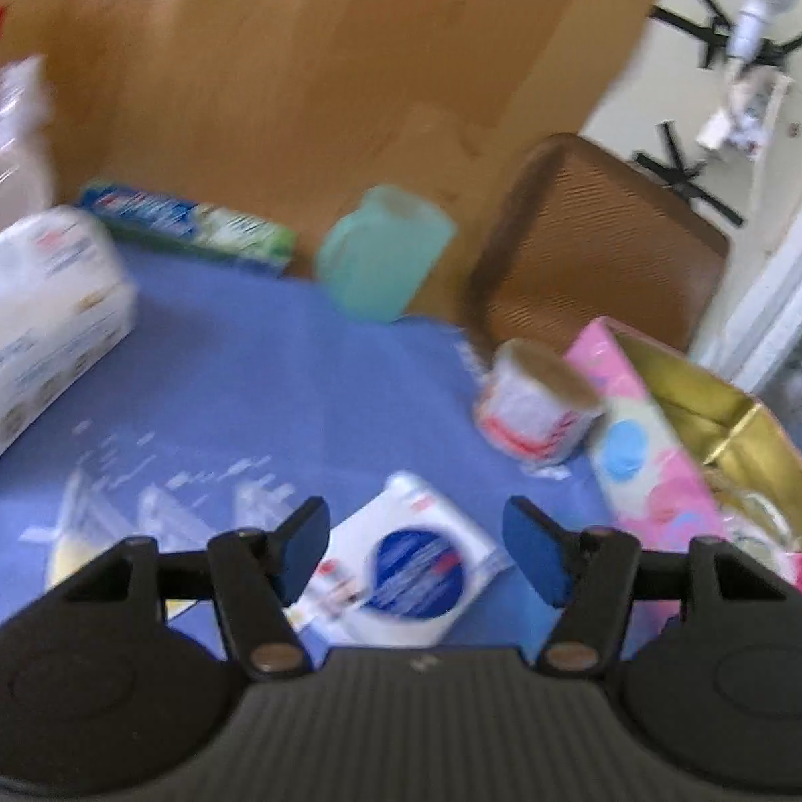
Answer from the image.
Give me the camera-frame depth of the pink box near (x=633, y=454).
around 32.9 centimeters
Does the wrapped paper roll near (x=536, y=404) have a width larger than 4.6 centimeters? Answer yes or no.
yes
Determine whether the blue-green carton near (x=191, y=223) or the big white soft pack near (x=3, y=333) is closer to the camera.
the big white soft pack
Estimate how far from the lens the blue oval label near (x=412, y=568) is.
around 21.0 centimeters
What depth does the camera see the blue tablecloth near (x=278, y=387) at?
around 29.2 centimeters
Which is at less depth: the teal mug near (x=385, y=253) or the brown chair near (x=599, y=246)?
the teal mug
